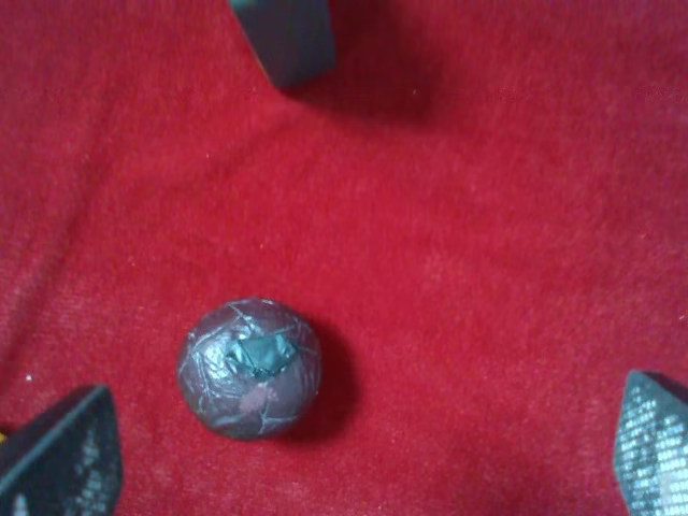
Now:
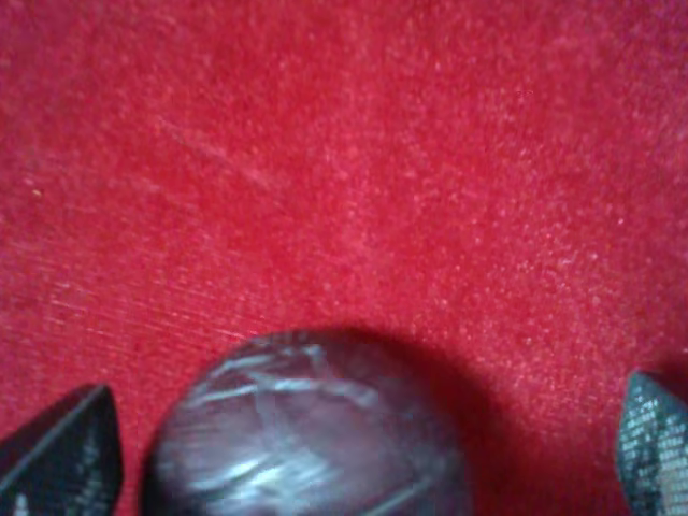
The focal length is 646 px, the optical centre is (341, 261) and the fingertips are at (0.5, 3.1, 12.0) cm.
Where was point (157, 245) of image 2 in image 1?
[188, 285]
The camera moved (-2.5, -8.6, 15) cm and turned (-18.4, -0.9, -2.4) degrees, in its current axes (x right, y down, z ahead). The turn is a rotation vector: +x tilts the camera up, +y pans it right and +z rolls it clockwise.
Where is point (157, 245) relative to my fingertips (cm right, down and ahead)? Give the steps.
In image 1: (188, 285)
Lens distortion: small
Without the rotation = (188, 285) rotated by (18.4, 0.9, 2.4) degrees = (196, 66)
Disparity in y = 66 − 245 = -179 px
Pixels from centre = 66 − 261 = -195 px
Depth = (focal length × move down − pixels from centre × move ahead) / disparity = (646 × (-8.6) − (-195) × 15) / (-179) = (-5555.6 − (-2925)) / (-179) = -2630.6 / (-179) = 14.7 cm
Right of the camera = (x − centre x) × depth / focal length = (157 − 341) × 14.7 / 646 = -4.2 cm
Down from the camera = (y − centre y) × depth / focal length = (245 − 261) × 14.7 / 646 = -0.4 cm
From the fingertips = (right, down, depth) − fingertips = (-4.2, -0.4, 14.7) − (0.5, 3.1, 12.0) = (-4.7, -3.5, 2.7) cm
Between the fingers? no
